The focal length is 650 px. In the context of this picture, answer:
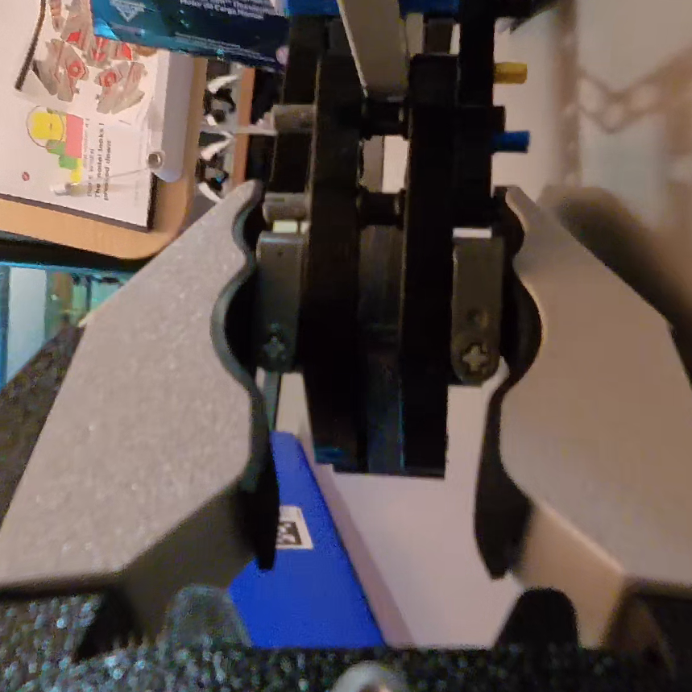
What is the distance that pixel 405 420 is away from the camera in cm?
10.8

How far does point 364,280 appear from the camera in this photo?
10.7 cm

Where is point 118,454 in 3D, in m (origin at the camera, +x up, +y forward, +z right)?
(-0.012, 0.078, -0.026)

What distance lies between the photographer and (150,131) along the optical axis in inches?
16.34

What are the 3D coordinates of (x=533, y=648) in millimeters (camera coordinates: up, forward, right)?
(-24, 57, 16)

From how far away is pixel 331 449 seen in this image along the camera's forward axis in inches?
4.58

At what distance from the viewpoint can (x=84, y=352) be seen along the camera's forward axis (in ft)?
0.302

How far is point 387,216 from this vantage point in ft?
0.355

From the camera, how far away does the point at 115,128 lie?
42.2cm

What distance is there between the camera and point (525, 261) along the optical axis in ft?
0.347

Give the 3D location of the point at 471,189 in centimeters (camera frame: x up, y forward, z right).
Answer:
(2.8, 11.1, 2.3)

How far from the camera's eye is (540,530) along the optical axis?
0.233 feet
